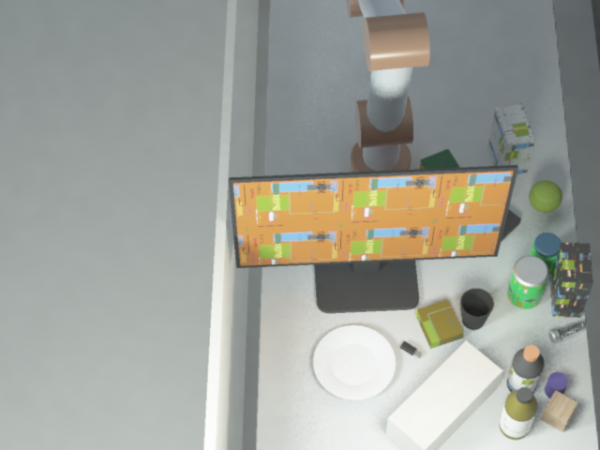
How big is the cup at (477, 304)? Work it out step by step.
Physical size ≈ 8.7 cm
Opposite edges: (477, 288), (477, 329)
Apparent size = 329 − 288 = 41 px
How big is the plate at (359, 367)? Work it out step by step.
Physical size ≈ 16.9 cm
Opposite edges: (326, 335), (382, 390)
Apparent size = √((382 − 326)² + (390 − 335)²) = 78 px
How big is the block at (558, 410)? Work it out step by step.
Physical size ≈ 6.4 cm
Opposite edges: (551, 424), (567, 397)
Apparent size = √((567 − 551)² + (424 − 397)²) = 31 px
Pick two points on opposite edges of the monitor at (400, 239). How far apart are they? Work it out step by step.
Physical size ≈ 55.3 cm
Opposite edges: (234, 247), (502, 235)
Apparent size = √((502 − 234)² + (247 − 235)²) = 268 px
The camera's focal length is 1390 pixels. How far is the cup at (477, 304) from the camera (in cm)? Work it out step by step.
Depth = focal length × physical size / apparent size = 1390 × 8.7 / 41 = 295.0 cm
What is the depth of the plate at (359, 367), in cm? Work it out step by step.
Depth = focal length × physical size / apparent size = 1390 × 16.9 / 78 = 301.2 cm
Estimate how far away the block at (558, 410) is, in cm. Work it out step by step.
Depth = focal length × physical size / apparent size = 1390 × 6.4 / 31 = 287.0 cm
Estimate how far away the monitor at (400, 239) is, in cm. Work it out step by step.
Depth = focal length × physical size / apparent size = 1390 × 55.3 / 268 = 286.8 cm
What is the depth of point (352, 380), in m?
2.88
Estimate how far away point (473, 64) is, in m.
3.30
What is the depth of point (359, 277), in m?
3.00
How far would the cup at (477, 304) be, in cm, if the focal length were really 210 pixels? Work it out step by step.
Depth = focal length × physical size / apparent size = 210 × 8.7 / 41 = 44.6 cm
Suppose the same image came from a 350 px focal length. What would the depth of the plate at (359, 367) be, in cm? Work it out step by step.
Depth = focal length × physical size / apparent size = 350 × 16.9 / 78 = 75.8 cm
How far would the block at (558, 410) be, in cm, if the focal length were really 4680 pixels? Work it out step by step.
Depth = focal length × physical size / apparent size = 4680 × 6.4 / 31 = 966.2 cm
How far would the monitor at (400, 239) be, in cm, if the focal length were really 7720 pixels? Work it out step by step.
Depth = focal length × physical size / apparent size = 7720 × 55.3 / 268 = 1593.0 cm
